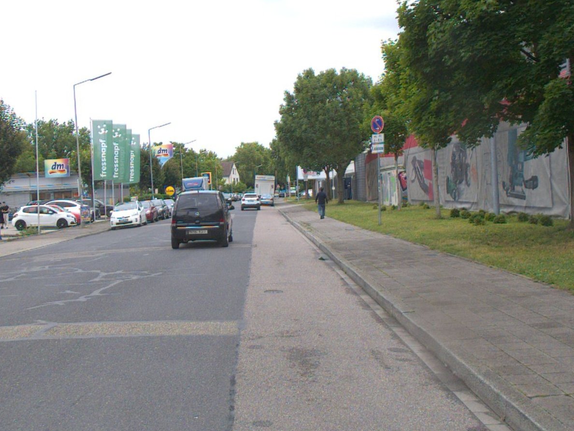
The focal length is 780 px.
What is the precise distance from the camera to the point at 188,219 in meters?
22.0

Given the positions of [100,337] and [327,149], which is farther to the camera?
[327,149]

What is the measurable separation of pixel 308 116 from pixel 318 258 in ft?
137

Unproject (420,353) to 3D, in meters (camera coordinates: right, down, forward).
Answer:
(1.30, 1.29, 7.83)

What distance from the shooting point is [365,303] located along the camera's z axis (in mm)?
11355

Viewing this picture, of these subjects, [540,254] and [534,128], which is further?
[534,128]

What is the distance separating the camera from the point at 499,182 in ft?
99.5

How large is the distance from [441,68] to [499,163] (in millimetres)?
11354

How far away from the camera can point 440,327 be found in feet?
27.2

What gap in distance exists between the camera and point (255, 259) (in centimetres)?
1847

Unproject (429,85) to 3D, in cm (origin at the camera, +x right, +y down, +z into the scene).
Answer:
(321, -280, 1794)

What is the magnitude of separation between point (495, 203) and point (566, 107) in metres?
13.3

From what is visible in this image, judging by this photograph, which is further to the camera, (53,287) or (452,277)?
(53,287)

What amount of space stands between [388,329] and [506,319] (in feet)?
4.40

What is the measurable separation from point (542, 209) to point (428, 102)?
30.1ft

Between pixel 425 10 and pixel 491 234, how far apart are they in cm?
552

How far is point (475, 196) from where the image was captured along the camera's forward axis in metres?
34.0

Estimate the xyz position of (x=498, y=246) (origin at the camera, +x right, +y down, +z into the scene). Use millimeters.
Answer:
(4174, 587, 15850)

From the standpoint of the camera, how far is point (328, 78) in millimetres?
60972

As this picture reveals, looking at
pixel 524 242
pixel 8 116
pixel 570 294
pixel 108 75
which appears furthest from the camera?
pixel 108 75

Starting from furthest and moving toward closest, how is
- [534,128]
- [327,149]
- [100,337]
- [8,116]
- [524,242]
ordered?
[327,149]
[8,116]
[524,242]
[534,128]
[100,337]

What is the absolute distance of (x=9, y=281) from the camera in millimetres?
15309

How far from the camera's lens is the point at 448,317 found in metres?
8.96
